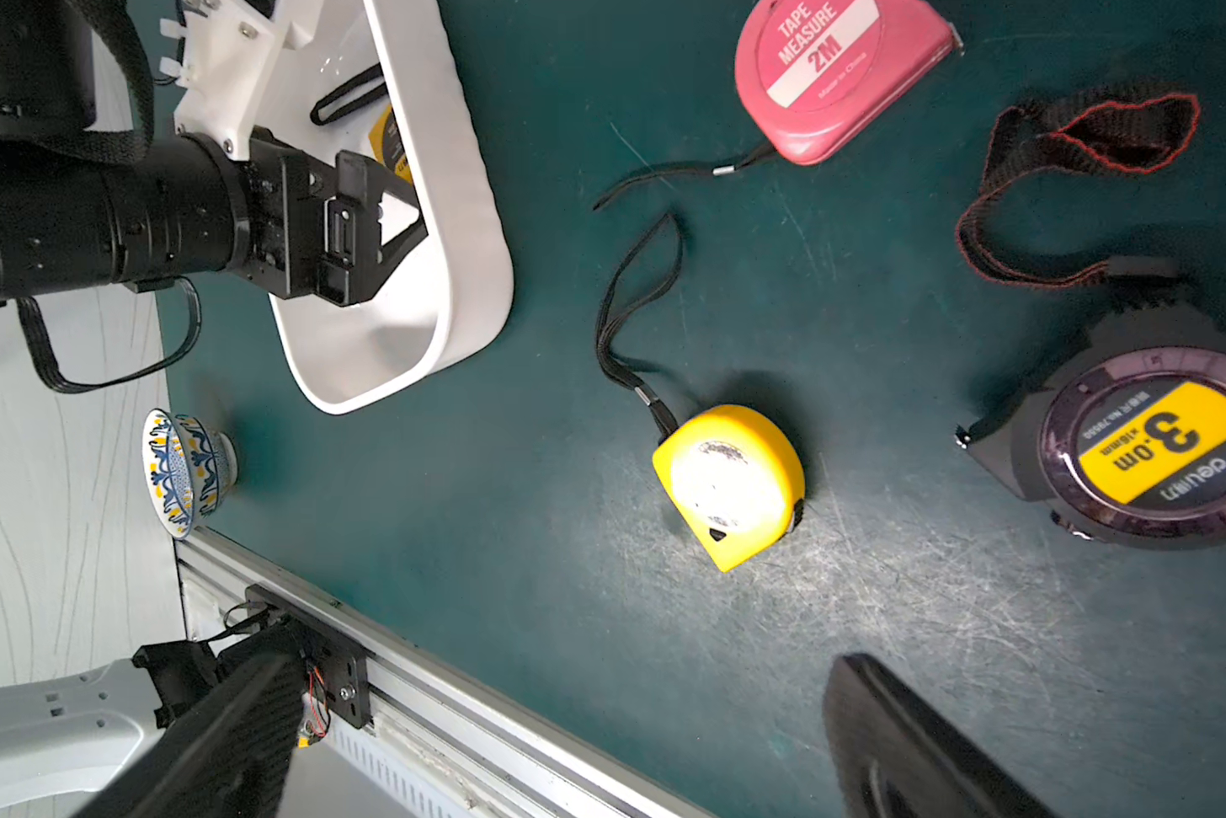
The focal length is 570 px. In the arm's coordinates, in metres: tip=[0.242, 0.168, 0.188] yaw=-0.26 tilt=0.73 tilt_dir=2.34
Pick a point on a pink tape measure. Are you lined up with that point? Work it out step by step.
Pink tape measure: at (843, 39)
Spot straight below the gripper: (822, 464)
Gap right in the image ≈ 0.004 m
Gap up in the image ≈ 0.149 m
Image right, in the arm's axes = (cos(yaw), sin(yaw)) = (cos(-0.26), sin(-0.26)) = (0.966, -0.257)
Image up, in the arm's axes = (-sin(yaw), cos(yaw)) = (0.257, 0.966)
Move = gap right * image right + gap up * image up = 0.004 * (0.966, -0.257) + 0.149 * (0.257, 0.966) = (0.042, 0.143) m
New position = tip + move = (0.242, 0.168) + (0.042, 0.143) = (0.284, 0.311) m
Length of the move = sqrt(0.042^2 + 0.143^2) = 0.149 m
Lined up (within 0.02 m)? 0.149 >= 0.02, so no
